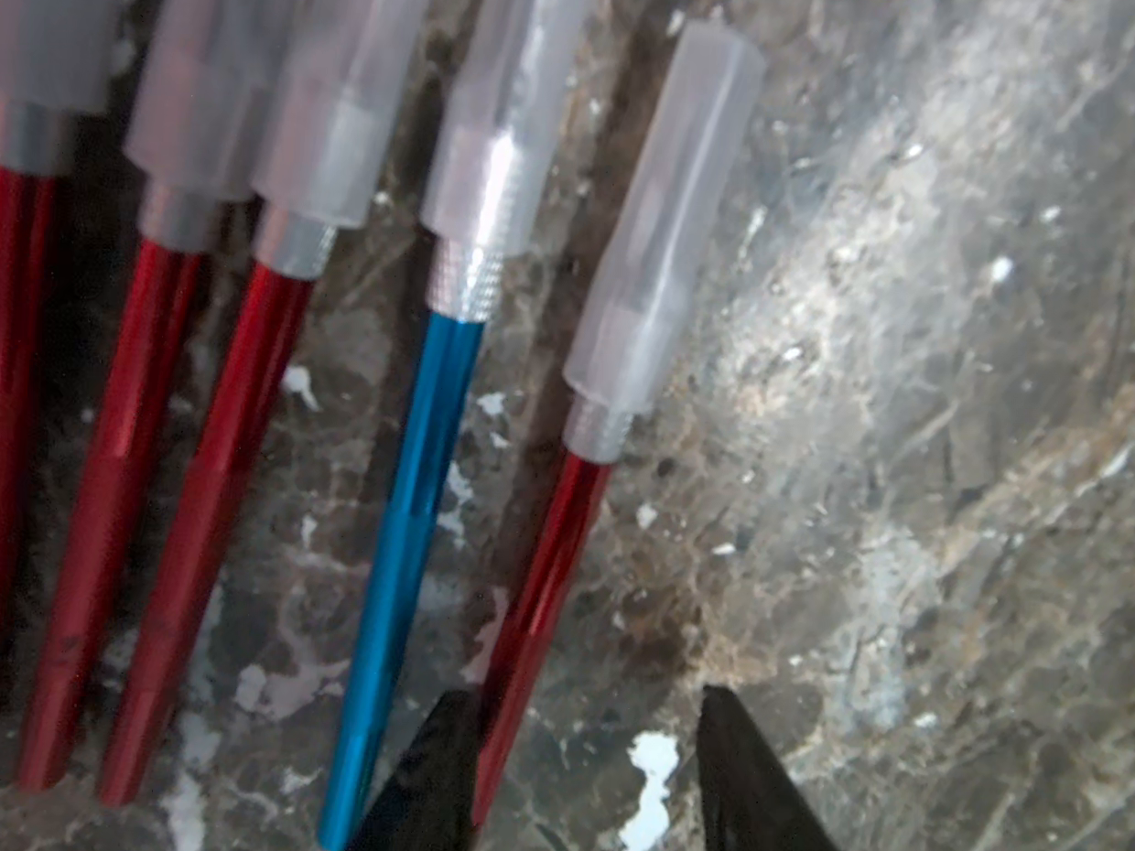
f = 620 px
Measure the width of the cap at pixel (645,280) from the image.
1.1 centimetres
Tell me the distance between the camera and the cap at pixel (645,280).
7.5 centimetres
